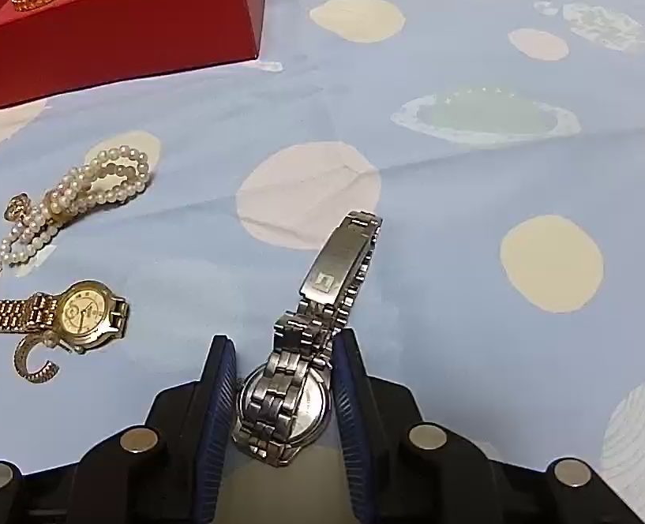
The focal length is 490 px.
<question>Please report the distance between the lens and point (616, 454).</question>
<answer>Somewhere near 106mm.</answer>
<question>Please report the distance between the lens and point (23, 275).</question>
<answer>Somewhere near 154mm.</answer>
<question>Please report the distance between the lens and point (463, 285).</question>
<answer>Somewhere near 139mm.</answer>
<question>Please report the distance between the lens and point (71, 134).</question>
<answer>Somewhere near 193mm.</answer>
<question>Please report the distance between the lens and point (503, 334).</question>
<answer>Somewhere near 129mm.</answer>
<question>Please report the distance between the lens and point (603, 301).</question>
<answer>Somewhere near 130mm.</answer>
